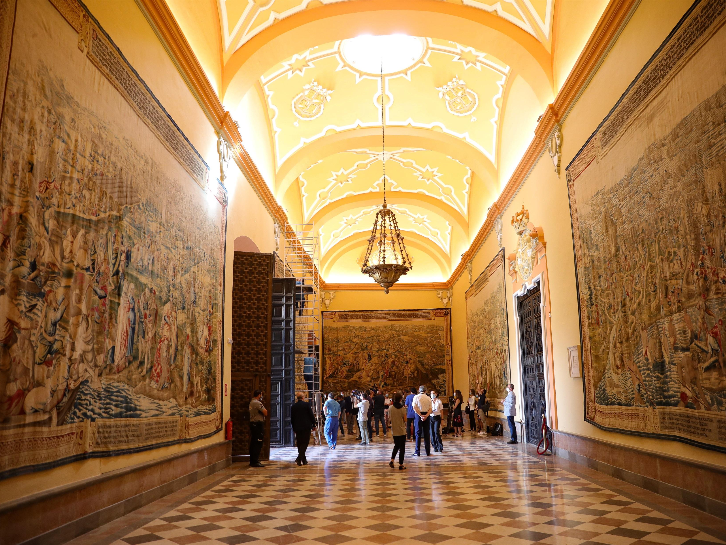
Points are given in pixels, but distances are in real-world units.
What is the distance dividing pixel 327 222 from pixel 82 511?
2064 cm

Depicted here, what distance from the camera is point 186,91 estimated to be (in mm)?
9257

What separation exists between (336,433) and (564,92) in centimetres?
1008

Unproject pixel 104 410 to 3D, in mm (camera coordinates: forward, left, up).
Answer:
(6096, 2795, -1490)

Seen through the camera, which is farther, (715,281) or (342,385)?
(342,385)

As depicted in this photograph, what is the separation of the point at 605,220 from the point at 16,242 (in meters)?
7.51

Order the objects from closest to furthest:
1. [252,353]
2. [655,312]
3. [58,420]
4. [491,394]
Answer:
[58,420] < [655,312] < [252,353] < [491,394]

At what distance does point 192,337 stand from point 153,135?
3.30 metres

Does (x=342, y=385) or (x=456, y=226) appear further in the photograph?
(x=342, y=385)

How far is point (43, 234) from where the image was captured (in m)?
5.01

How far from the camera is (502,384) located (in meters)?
17.1

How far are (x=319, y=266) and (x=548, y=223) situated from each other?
16.6 meters

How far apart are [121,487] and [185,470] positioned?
7.73ft

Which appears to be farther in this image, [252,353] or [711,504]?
[252,353]

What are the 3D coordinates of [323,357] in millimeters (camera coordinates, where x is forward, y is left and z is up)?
(28860, 2014, -4353)

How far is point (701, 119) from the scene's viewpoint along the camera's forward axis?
19.2 ft

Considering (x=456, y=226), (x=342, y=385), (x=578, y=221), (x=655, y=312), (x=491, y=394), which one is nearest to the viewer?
(x=655, y=312)

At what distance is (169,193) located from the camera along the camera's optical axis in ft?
27.3

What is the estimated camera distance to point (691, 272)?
602 centimetres

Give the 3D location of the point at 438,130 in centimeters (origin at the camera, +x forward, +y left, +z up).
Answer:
(1662, -224, 420)

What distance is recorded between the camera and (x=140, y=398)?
703 cm

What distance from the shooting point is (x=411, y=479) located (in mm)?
9260

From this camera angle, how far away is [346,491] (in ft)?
26.8
